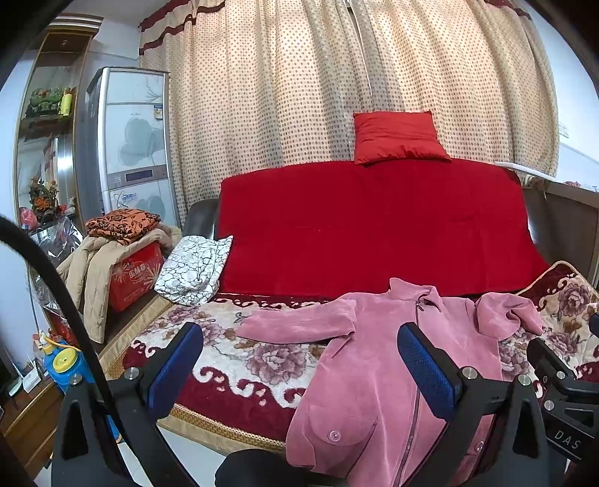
**Question:** When you look at this picture and think about how far things are from the camera, which would you say is nearer, the point at 401,232 or the point at 288,170?
**Answer:** The point at 401,232.

**Question:** When you look at this picture and think about how far things are from the camera, which would you say is nearer, the point at 336,171 or the point at 444,345?
**Answer:** The point at 444,345.

**Question:** When you look at this picture and think about how far things are from the camera, which would you say is nearer, the point at 411,260 or the point at 421,407?
**Answer:** The point at 421,407.

**Question:** How far does the camera sit from the point at 276,199 (cm)?
**Answer:** 98.6 cm.

